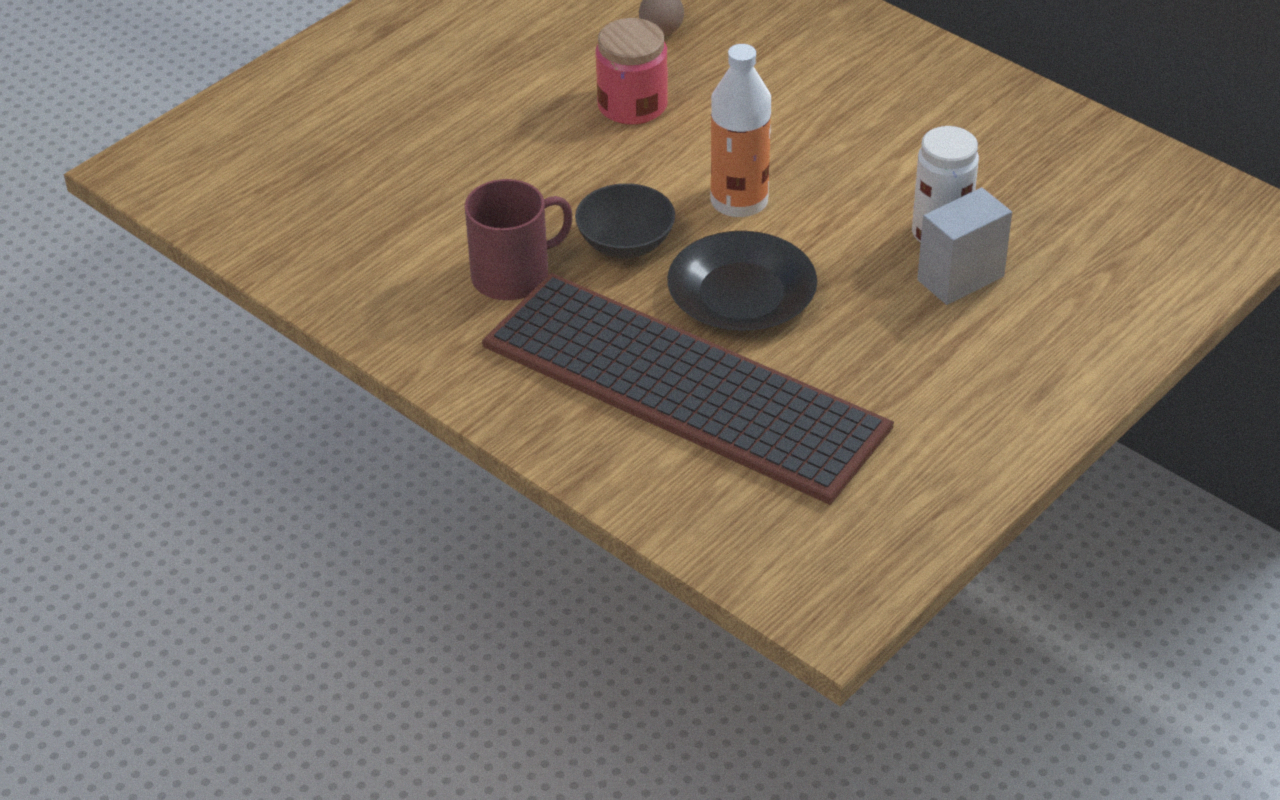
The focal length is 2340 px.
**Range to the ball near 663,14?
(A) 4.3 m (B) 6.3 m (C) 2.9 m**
(C) 2.9 m

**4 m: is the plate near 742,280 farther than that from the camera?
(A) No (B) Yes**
(A) No

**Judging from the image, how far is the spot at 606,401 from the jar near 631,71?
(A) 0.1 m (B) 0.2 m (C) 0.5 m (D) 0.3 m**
(C) 0.5 m

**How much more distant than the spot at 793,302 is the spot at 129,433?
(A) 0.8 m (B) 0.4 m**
(A) 0.8 m

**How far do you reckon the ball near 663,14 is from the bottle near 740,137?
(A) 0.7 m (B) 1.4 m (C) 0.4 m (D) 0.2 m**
(C) 0.4 m

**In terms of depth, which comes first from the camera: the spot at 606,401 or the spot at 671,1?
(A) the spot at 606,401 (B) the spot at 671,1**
(A) the spot at 606,401

